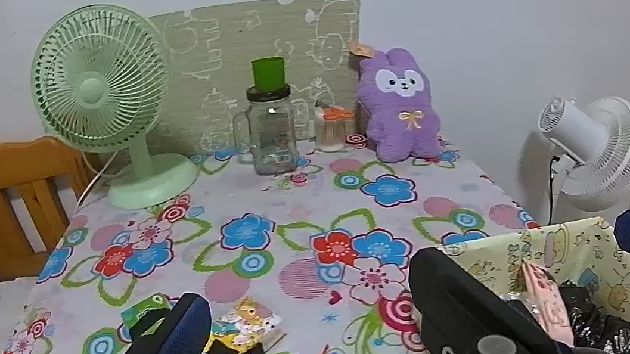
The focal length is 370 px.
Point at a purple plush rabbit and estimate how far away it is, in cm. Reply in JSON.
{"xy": [401, 109], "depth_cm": 60.9}
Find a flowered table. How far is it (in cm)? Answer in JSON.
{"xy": [286, 208], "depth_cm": 50.9}
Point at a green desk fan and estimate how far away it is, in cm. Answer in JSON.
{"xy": [108, 101], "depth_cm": 39.0}
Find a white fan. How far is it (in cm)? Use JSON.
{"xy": [596, 149], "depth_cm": 67.7}
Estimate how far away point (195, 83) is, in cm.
62.0
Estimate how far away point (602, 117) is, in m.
0.699
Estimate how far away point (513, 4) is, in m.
0.678
